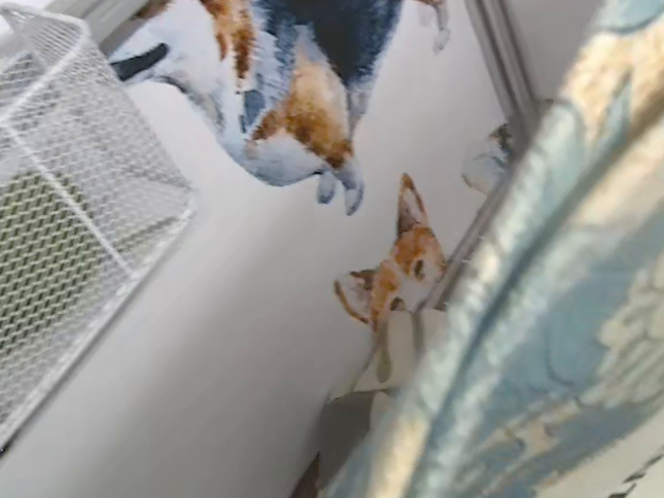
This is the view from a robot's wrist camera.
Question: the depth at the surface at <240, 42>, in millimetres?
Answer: 531 mm

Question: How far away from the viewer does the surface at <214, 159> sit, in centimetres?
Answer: 53 cm

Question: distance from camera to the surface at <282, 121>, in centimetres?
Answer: 57 cm

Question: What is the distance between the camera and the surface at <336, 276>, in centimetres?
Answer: 64 cm

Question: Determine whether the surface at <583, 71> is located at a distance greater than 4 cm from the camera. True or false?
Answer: true

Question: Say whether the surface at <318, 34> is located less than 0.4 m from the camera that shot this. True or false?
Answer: false

